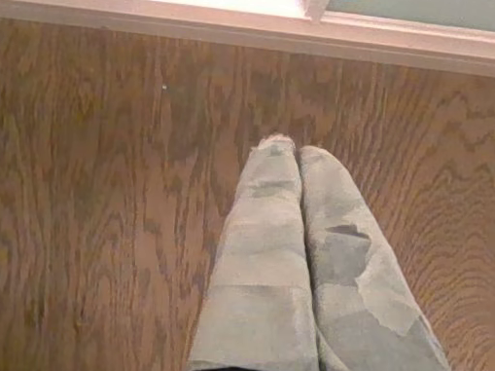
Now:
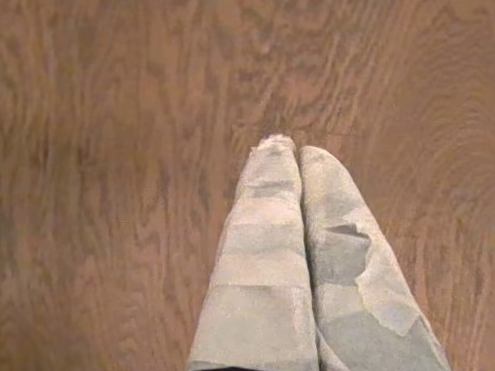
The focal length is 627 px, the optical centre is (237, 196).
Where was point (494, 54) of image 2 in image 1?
out of view
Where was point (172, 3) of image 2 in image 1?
[169, 157]
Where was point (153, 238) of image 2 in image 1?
out of view
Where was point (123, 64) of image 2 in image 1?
[118, 220]
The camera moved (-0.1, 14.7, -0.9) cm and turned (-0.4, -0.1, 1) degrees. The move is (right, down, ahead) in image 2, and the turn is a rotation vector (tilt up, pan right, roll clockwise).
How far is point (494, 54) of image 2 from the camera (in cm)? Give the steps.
In image 1: out of view, so can't triangulate
Depth by eye ≈ 61.6 cm
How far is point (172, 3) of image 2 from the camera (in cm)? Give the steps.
In image 1: (169, 157)
Lens distortion: small
Without the rotation = (169, 157) rotated by (0.4, 0.1, -1) degrees = (169, 154)
Parallax in y = 154 - 3 = 151 px
Pixels from centre = 154 - 196 = -42 px
Depth = (focal length × move down - pixels from centre × move ahead) / parallax = (627 × 14.7 - (-42) × (-0.9)) / 151 = (9216.9 - 37.8) / 151 = 9179.1 / 151 = 60.8 cm
